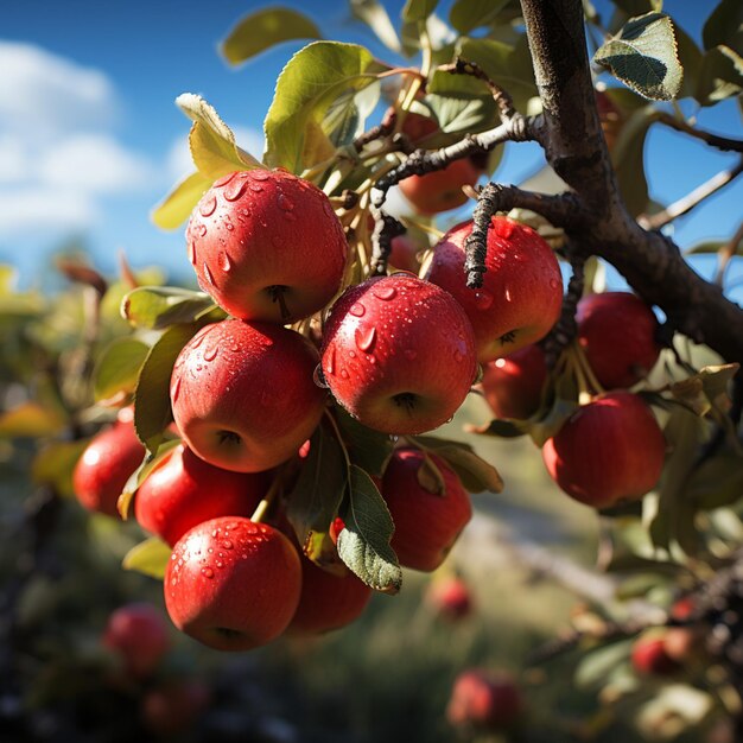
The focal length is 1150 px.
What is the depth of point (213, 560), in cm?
52.6
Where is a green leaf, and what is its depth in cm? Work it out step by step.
Location: (317, 489)
Opposite edges: (308, 556), (329, 433)
Size in the image = √((329 − 308)² + (556 − 433)²) = 125 px
True size ≈ 5.7 cm
Depth = focal length × true size / size in the image = 1150 × 5.7 / 125 = 52.4 cm
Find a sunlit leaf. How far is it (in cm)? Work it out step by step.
Location: (266, 32)
Opposite edges: (221, 46), (311, 20)
Size in the image = √((311 − 221)² + (46 − 20)²) = 94 px
True size ≈ 5.9 cm
Depth = focal length × true size / size in the image = 1150 × 5.9 / 94 = 72.2 cm
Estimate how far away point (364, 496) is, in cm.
51.5
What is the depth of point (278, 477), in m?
0.568
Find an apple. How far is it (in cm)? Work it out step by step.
Location: (399, 354)
Opposite edges: (362, 283), (436, 426)
Size in the image = √((436 − 362)² + (426 − 283)²) = 161 px
True size ≈ 6.7 cm
Depth = focal length × true size / size in the image = 1150 × 6.7 / 161 = 47.9 cm
